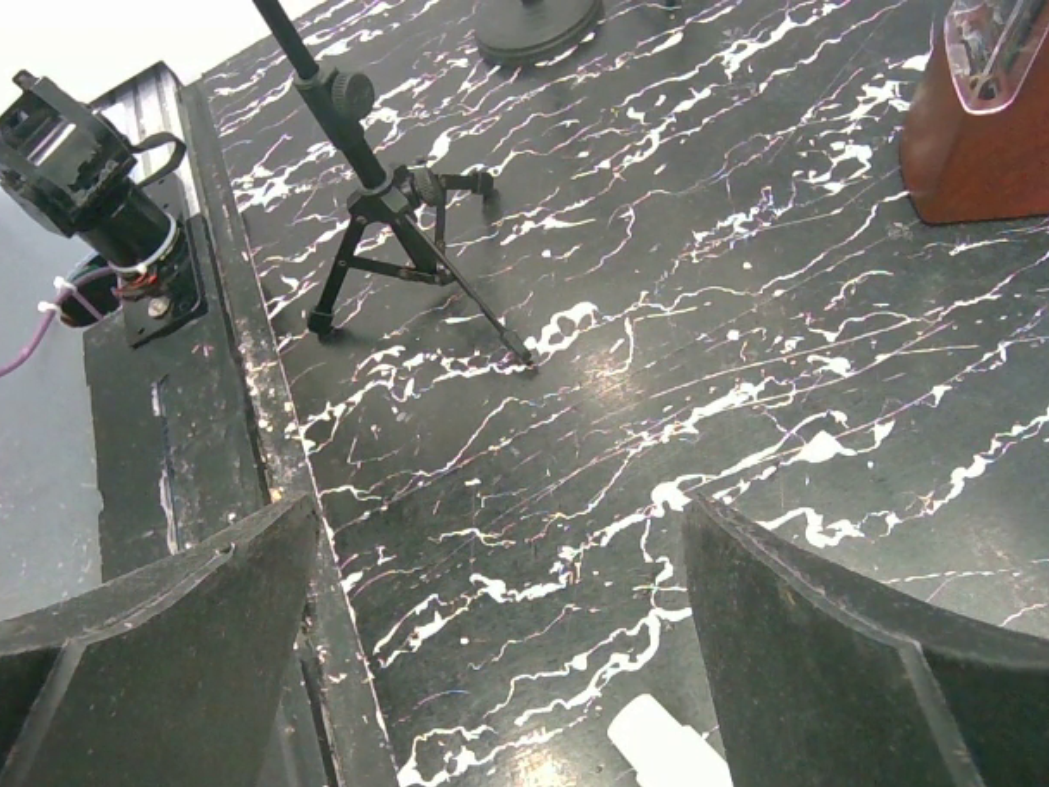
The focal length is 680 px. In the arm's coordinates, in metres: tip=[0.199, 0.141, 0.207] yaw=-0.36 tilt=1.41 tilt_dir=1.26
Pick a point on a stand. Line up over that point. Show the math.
Stand: at (339, 99)
Going straight down, the gripper lands at: (623, 674)
Error right in the image ≈ -0.092 m
Error up in the image ≈ 0.238 m
Image right, in the arm's axes = (cos(yaw), sin(yaw)) = (cos(-0.36), sin(-0.36)) = (0.936, -0.352)
Image up, in the arm's axes = (-sin(yaw), cos(yaw)) = (0.352, 0.936)
Move = error right × image right + error up × image up = -0.092 × (0.936, -0.352) + 0.238 × (0.352, 0.936) = (-0.002, 0.255) m
New position = tip + move = (0.199, 0.141) + (-0.002, 0.255) = (0.197, 0.396) m
Distance to move = √((-0.002)² + 0.255²) = 0.255 m
Lined up to begin with (within 0.02 m)? 0.255 ≥ 0.02, so no
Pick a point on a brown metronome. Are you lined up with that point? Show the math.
Brown metronome: at (979, 125)
Going straight down, the gripper lands at: (623, 674)
Error right in the image ≈ 0.199 m
Error up in the image ≈ 0.226 m
Image right, in the arm's axes = (cos(yaw), sin(yaw)) = (cos(-0.36), sin(-0.36)) = (0.936, -0.352)
Image up, in the arm's axes = (-sin(yaw), cos(yaw)) = (0.352, 0.936)
Move = error right × image right + error up × image up = 0.199 × (0.936, -0.352) + 0.226 × (0.352, 0.936) = (0.266, 0.141) m
New position = tip + move = (0.199, 0.141) + (0.266, 0.141) = (0.465, 0.282) m
Distance to move = √(0.266² + 0.141²) = 0.301 m
Lined up (within 0.02 m)? 0.301 ≥ 0.02, so no
